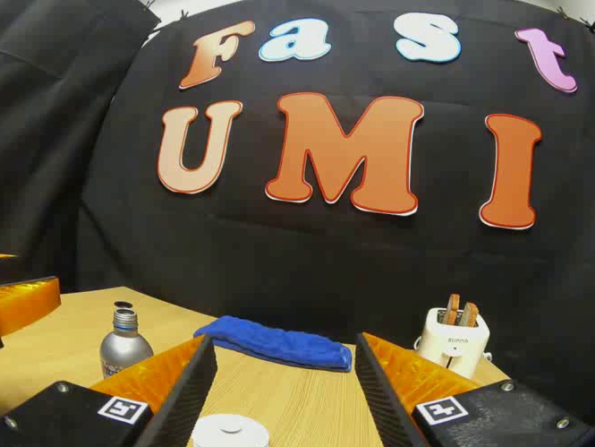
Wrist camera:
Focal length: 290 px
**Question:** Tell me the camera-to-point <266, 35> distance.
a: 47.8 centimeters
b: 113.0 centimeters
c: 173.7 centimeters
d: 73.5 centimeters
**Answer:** d: 73.5 centimeters

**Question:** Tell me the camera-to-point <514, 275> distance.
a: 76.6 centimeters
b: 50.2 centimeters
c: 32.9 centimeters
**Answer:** b: 50.2 centimeters

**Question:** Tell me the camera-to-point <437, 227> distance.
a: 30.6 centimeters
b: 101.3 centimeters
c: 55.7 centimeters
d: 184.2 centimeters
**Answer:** c: 55.7 centimeters

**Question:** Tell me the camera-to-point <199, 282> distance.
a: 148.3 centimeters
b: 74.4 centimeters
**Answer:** b: 74.4 centimeters

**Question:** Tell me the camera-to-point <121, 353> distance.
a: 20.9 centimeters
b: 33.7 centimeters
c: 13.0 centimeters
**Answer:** a: 20.9 centimeters

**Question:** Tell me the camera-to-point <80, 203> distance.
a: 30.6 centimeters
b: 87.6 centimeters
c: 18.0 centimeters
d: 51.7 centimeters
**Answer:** b: 87.6 centimeters

